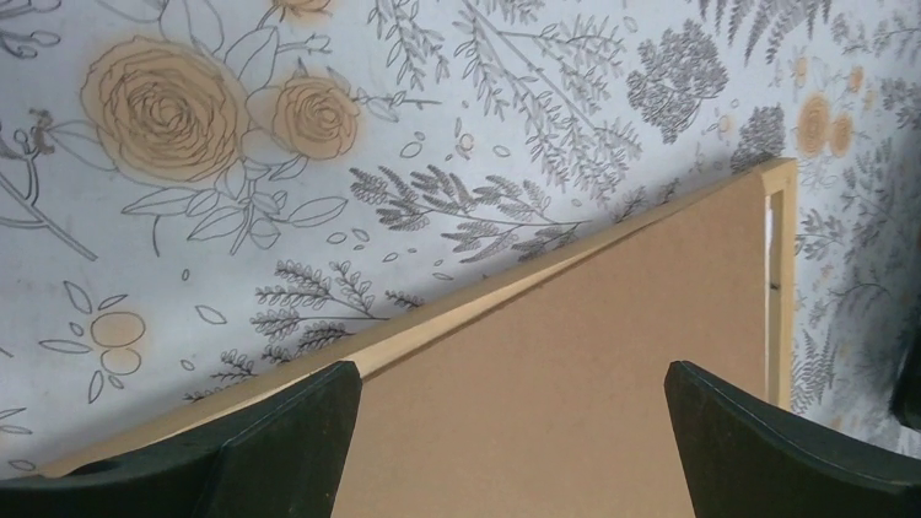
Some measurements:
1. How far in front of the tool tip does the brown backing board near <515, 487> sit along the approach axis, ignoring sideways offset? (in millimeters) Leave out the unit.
10
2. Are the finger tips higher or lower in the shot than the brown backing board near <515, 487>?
higher
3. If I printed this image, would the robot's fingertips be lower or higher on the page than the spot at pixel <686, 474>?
higher
